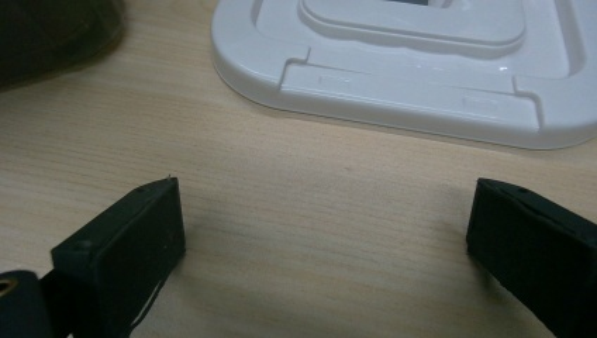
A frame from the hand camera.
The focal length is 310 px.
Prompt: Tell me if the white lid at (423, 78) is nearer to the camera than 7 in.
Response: yep

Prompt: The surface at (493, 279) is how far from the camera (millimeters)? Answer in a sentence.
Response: In this image, the depth of the surface at (493, 279) is roughly 92 mm.

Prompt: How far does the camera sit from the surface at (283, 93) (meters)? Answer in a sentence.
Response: From the viewpoint of this photo, the surface at (283, 93) is 0.115 m away.

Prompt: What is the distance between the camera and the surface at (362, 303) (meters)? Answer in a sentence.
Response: The surface at (362, 303) sits 0.089 m from the camera.

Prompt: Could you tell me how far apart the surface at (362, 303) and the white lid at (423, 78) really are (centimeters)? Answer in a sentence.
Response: In the real scene, the surface at (362, 303) and the white lid at (423, 78) are separated by 8.5 cm, point to point.

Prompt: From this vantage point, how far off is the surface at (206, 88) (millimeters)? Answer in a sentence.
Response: The surface at (206, 88) appears at a camera distance of 127 mm.

